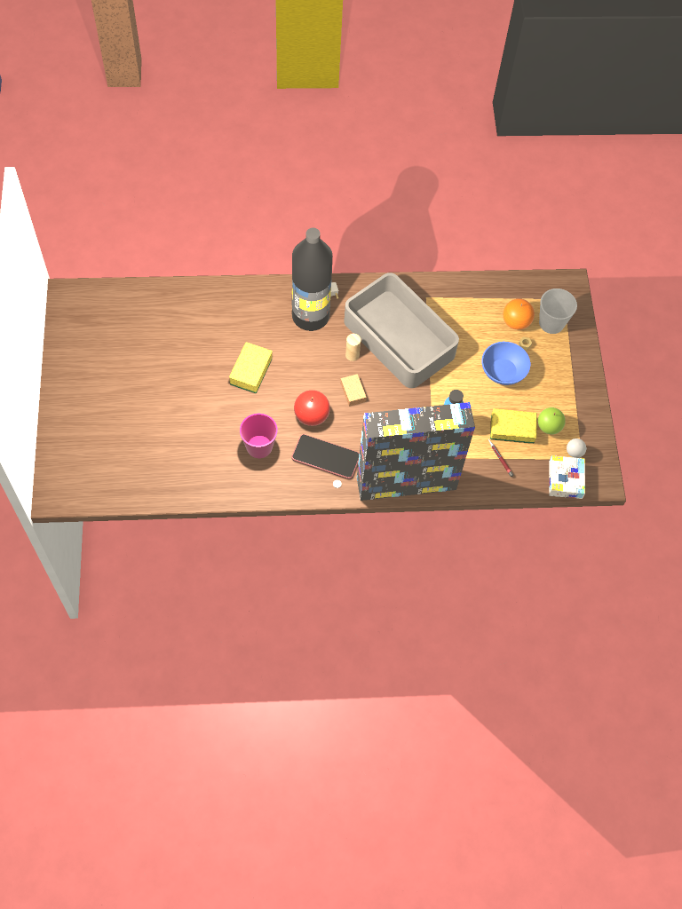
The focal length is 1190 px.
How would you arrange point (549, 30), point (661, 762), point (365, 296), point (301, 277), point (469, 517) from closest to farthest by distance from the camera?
point (301, 277) < point (365, 296) < point (661, 762) < point (469, 517) < point (549, 30)

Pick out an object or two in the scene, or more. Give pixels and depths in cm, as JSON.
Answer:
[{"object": "ball", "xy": [576, 447], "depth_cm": 259.3}, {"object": "bowl", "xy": [505, 363], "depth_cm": 272.5}]

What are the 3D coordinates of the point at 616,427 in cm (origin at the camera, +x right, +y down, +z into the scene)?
(78.7, -7.7, 338.8)

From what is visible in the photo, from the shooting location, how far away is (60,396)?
264.9 cm

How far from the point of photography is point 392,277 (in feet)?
9.017

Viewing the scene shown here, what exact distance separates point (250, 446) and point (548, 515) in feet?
3.499

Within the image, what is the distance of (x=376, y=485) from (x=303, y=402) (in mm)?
253

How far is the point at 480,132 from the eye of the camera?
385.6cm

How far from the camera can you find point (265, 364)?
266.6 cm

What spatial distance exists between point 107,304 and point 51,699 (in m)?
1.004

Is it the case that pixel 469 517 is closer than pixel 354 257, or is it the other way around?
pixel 469 517

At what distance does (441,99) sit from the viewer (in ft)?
12.837

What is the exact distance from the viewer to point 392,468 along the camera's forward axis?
2437 mm

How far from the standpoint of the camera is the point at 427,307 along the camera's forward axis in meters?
2.709

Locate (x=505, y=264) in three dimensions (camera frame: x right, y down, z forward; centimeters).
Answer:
(50.4, -58.2, 362.7)

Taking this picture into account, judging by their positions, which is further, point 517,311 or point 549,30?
point 549,30

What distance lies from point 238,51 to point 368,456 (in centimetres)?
213.7

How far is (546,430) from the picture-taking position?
261.9 cm
